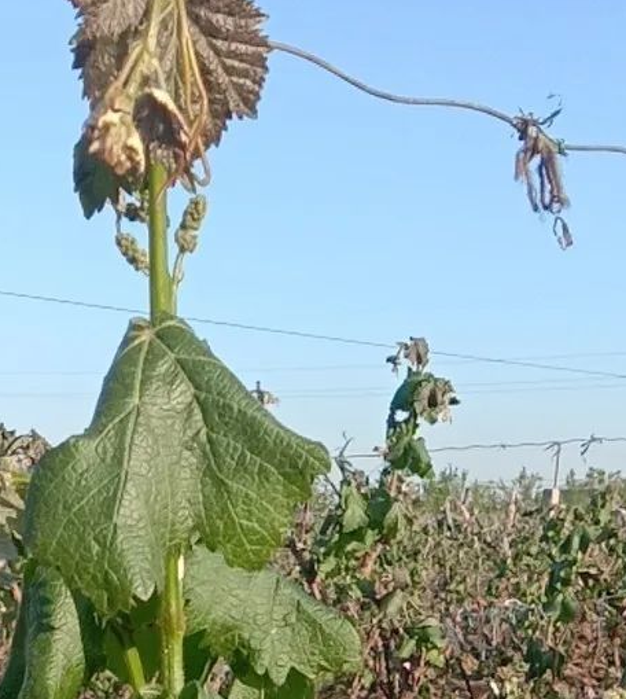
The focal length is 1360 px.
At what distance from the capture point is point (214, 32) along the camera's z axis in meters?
1.41

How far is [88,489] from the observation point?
126 centimetres

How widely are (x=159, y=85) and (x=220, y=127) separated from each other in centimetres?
13

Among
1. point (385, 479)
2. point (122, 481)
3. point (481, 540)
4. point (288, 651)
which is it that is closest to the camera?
point (122, 481)

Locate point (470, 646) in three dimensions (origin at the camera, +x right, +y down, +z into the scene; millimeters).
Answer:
(1010, 1907, 8752)

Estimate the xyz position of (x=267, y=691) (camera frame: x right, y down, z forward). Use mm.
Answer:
(-58, 435, 1722)

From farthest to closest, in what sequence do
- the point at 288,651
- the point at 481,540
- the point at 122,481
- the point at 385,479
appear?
the point at 481,540, the point at 385,479, the point at 288,651, the point at 122,481

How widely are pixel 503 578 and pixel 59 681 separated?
8741 millimetres

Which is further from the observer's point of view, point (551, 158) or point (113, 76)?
point (551, 158)

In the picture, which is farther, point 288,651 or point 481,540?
point 481,540

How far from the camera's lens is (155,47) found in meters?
1.34

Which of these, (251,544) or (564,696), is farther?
(564,696)

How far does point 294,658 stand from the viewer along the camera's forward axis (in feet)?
5.09

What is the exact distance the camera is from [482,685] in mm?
10032

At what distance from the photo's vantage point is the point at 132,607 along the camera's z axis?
1398mm

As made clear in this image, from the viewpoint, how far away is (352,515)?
4912 mm

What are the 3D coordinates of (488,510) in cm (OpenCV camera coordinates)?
(200, 183, 1558)

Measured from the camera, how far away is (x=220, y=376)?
1335 mm

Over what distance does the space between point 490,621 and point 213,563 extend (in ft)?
23.9

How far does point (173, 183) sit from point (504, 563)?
8351mm

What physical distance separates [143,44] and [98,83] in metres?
0.09

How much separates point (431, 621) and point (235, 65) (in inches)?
165

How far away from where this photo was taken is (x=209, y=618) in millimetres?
1469
